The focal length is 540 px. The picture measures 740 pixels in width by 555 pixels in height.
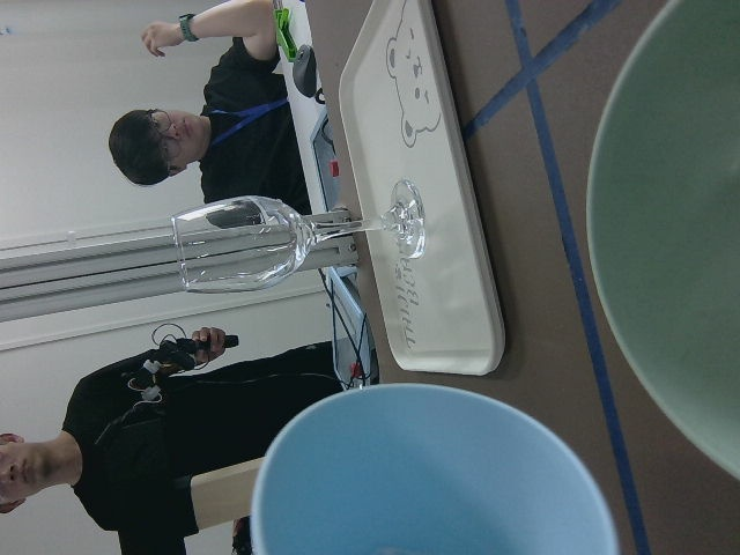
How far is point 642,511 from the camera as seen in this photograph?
26.1 centimetres

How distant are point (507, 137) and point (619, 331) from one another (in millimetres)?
171

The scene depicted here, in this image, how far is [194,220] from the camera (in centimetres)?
40.5

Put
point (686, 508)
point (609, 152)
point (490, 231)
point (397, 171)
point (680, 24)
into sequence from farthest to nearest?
1. point (397, 171)
2. point (490, 231)
3. point (686, 508)
4. point (609, 152)
5. point (680, 24)

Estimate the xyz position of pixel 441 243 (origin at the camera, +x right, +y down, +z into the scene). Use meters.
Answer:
(0.055, -0.029, 0.420)

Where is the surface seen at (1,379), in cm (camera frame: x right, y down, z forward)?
(-145.9, 39.2, 211.6)

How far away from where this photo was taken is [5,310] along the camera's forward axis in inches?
21.43

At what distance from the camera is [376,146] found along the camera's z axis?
52.2 centimetres

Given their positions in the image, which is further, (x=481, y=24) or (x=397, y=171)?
(x=397, y=171)

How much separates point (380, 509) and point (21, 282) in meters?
0.515

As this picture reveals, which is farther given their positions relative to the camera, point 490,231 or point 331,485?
point 490,231

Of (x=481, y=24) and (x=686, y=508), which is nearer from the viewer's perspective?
(x=686, y=508)

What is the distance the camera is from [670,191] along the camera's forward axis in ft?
0.574

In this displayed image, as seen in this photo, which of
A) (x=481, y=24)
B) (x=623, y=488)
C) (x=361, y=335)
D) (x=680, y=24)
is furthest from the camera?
(x=361, y=335)

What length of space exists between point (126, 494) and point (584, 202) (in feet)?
3.702

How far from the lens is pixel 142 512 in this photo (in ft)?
3.593

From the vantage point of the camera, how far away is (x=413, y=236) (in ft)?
1.515

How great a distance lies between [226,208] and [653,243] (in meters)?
0.312

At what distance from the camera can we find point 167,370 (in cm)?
120.5

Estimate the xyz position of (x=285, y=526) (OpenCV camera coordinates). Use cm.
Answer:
(-2.5, 7.1, 15.4)

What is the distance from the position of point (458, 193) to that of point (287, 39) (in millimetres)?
1037

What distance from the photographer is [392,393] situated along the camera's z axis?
0.181 metres
